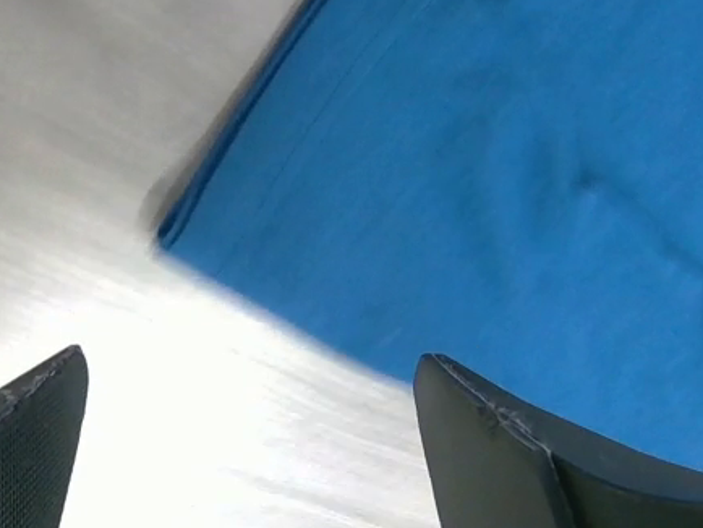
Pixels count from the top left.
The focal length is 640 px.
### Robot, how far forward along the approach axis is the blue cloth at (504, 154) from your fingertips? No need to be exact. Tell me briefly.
11 centimeters.

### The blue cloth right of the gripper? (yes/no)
Yes

